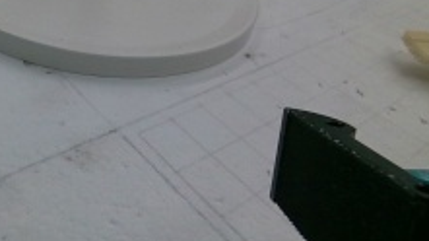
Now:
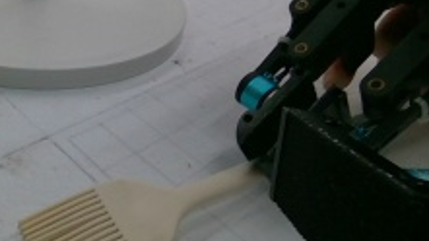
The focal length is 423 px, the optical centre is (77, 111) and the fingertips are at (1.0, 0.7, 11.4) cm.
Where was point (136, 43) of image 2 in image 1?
[207, 33]
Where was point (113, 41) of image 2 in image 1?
[183, 29]
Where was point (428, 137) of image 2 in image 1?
out of view
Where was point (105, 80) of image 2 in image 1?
[174, 71]
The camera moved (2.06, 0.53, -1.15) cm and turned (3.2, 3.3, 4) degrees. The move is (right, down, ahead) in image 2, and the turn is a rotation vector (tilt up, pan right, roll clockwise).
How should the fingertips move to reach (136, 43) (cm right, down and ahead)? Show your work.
Match in image 1: (207, 33)
Lens distortion: small
With the camera's turn undone = (207, 33) rotated by (-3.2, -3.3, -4) degrees = (175, 50)
Disparity in x = 175 − 136 = 39 px
Pixels from centre = 175 − 77 = 98 px
Depth = (focal length × move right − pixels from centre × move ahead) ÷ disparity = (423 × 2.06 − 98 × (-1.15)) ÷ 39 = (871.38 − (-112.7)) ÷ 39 = 984.08 ÷ 39 = 25.2 cm
Right of the camera = (x − centre x) × depth ÷ focal length = (136 − 77) × 25.2 ÷ 423 = 3.5 cm
Down from the camera = (y − centre y) × depth ÷ focal length = (43 − 111) × 25.2 ÷ 423 = -4.1 cm
From the fingertips = (right, down, depth) − fingertips = (3.5, -4.1, 25.2) − (1.0, 0.7, 11.4) = (2.5, -4.8, 13.8) cm
Is that point where the fingertips would close? no
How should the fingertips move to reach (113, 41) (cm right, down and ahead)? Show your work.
Match in image 1: (183, 29)
Lens distortion: small
With the camera's turn undone = (183, 29) rotated by (-3.2, -3.3, -4) degrees = (152, 48)
Disparity in x = 152 − 113 = 39 px
Pixels from centre = 152 − 77 = 75 px
Depth = (focal length × move right − pixels from centre × move ahead) ÷ disparity = (423 × 2.06 − 75 × (-1.15)) ÷ 39 = (871.38 − (-86.25)) ÷ 39 = 957.63 ÷ 39 = 24.6 cm
Right of the camera = (x − centre x) × depth ÷ focal length = (113 − 77) × 24.6 ÷ 423 = 2.1 cm
Down from the camera = (y − centre y) × depth ÷ focal length = (41 − 111) × 24.6 ÷ 423 = -4.1 cm
From the fingertips = (right, down, depth) − fingertips = (2.1, -4.1, 24.6) − (1.0, 0.7, 11.4) = (1.1, -4.8, 13.2) cm
Is that point where the fingertips would close? no
